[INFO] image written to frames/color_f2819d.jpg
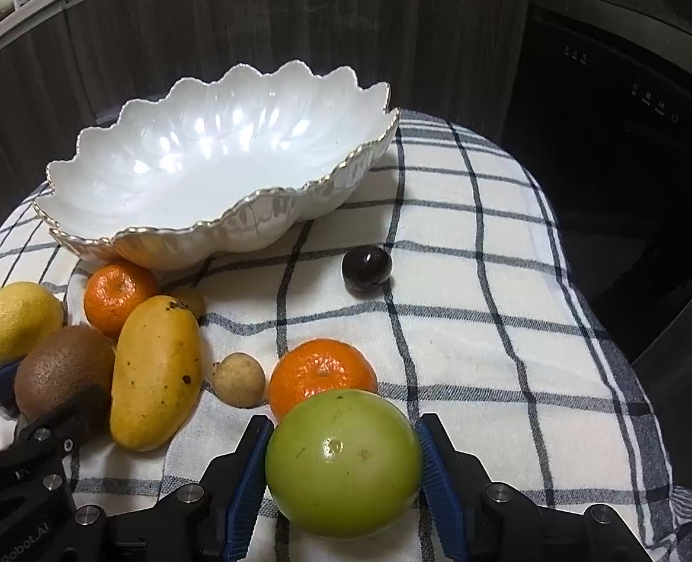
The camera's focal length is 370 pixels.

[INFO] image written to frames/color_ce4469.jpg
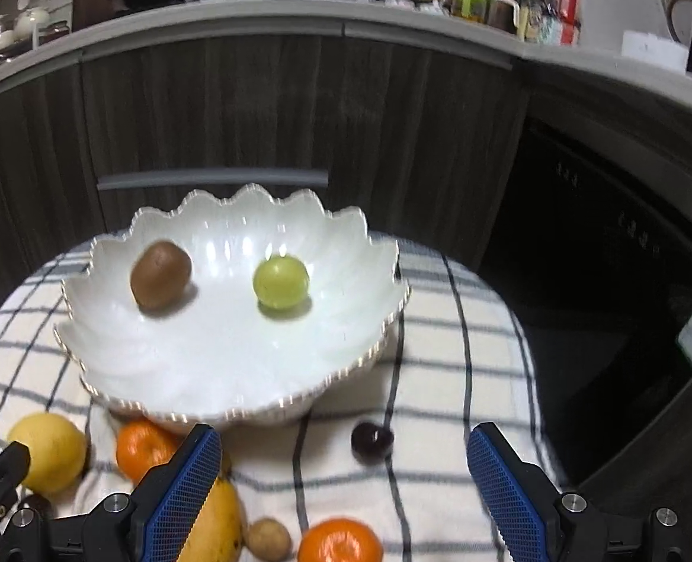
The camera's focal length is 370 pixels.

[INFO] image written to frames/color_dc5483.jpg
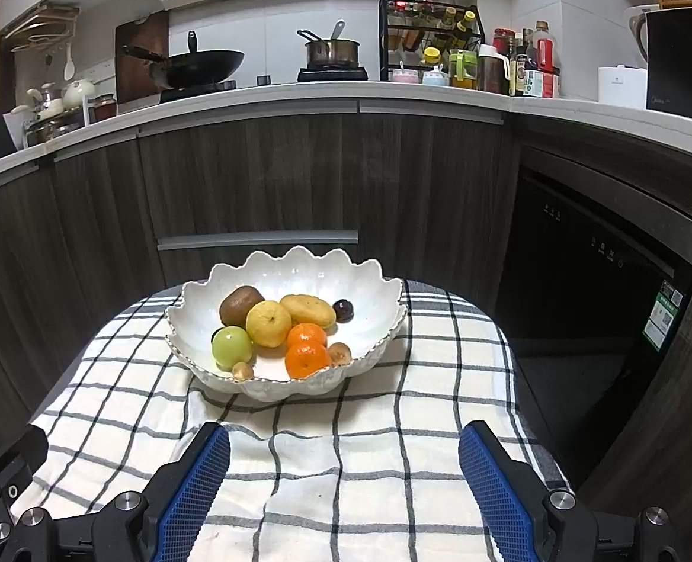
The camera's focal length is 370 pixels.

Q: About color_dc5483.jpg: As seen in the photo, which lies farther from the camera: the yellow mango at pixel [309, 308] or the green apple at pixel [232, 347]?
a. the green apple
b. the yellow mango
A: b. the yellow mango
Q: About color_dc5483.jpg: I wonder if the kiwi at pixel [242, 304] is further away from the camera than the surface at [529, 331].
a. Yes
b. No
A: b. No
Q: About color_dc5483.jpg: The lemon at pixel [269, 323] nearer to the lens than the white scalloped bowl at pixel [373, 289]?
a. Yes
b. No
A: a. Yes
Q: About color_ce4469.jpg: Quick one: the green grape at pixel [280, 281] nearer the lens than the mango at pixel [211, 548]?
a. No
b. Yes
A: a. No
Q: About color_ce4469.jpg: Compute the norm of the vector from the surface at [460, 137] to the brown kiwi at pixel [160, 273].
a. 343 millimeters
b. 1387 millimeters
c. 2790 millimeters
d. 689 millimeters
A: d. 689 millimeters
